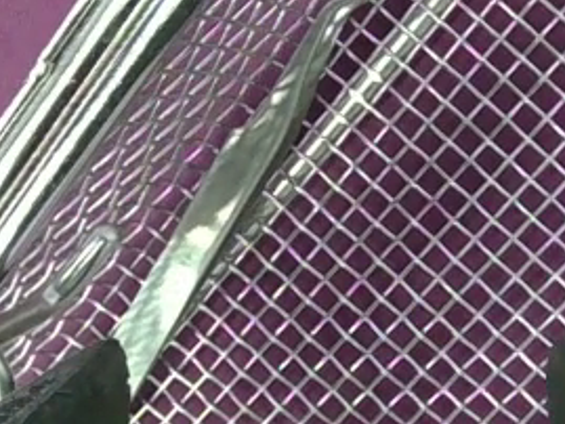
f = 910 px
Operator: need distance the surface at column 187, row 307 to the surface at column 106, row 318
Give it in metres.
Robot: About 0.019 m, straight-line.
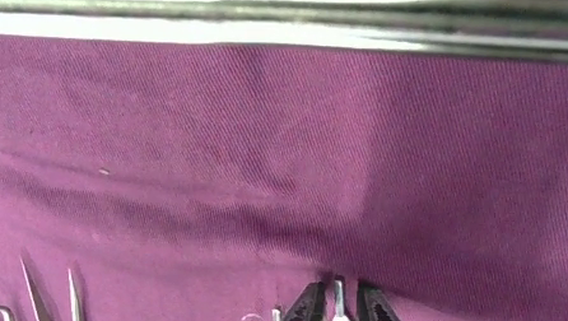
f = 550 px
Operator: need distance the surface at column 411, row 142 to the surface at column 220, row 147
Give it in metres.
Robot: About 0.045 m, straight-line.
